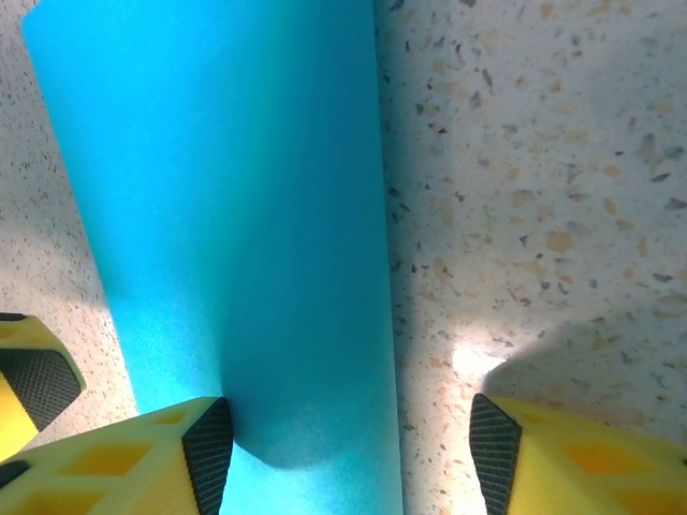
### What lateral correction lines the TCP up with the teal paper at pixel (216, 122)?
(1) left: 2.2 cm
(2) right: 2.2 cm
(1) left: 2.2 cm

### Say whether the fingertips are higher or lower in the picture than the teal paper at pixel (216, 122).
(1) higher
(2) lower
(2) lower

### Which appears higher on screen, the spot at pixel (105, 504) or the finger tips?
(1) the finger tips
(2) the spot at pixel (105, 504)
(1) the finger tips

